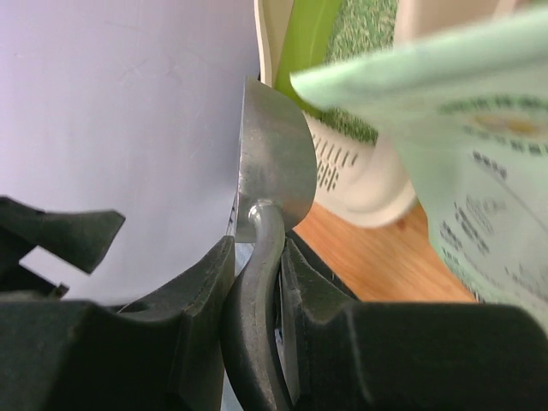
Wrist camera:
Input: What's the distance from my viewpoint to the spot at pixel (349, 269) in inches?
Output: 17.2 in
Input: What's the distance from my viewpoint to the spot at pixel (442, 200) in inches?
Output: 7.7 in
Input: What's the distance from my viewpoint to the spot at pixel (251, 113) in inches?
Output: 6.1 in
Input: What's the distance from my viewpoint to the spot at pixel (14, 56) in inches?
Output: 18.4 in
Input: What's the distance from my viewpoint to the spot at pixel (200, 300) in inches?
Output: 3.2 in
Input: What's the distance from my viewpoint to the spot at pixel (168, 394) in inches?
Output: 2.4 in
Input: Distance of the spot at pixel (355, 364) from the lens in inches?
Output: 1.4 in
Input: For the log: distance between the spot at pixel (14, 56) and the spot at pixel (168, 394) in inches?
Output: 23.1 in
